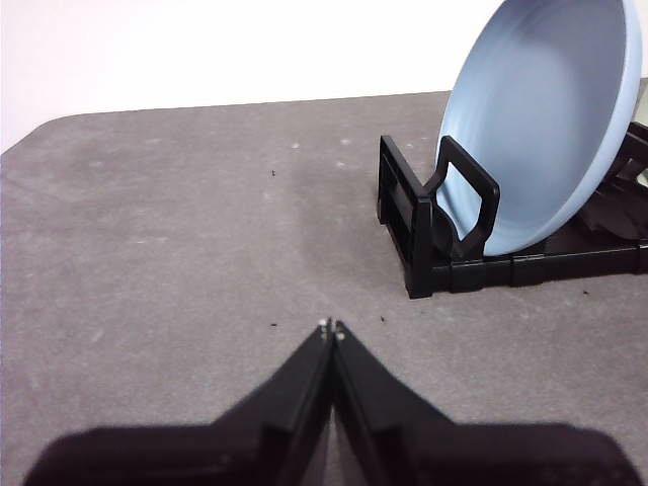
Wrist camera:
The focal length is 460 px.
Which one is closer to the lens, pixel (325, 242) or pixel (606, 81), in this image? Pixel (606, 81), it seems.
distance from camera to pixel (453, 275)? Estimated at 32.1 centimetres.
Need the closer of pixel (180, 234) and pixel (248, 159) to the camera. It's pixel (180, 234).
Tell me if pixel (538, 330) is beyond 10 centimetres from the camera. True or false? True
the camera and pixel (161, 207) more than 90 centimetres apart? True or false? False
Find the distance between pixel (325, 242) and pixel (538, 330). Around 17.5 centimetres, point to point.
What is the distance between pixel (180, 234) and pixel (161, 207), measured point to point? Just about 6.2 centimetres.
